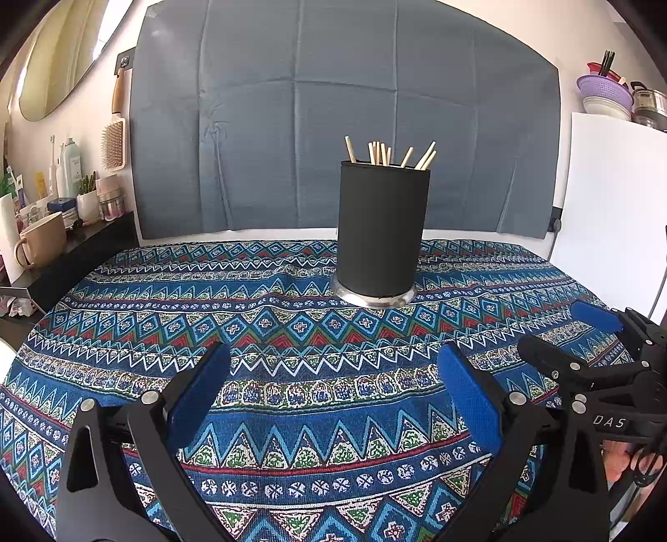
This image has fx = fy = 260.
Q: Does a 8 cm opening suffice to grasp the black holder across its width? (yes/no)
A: no
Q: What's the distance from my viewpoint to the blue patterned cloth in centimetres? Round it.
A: 26 cm
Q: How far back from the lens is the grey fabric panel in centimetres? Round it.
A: 43 cm
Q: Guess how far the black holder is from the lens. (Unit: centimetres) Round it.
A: 27 cm
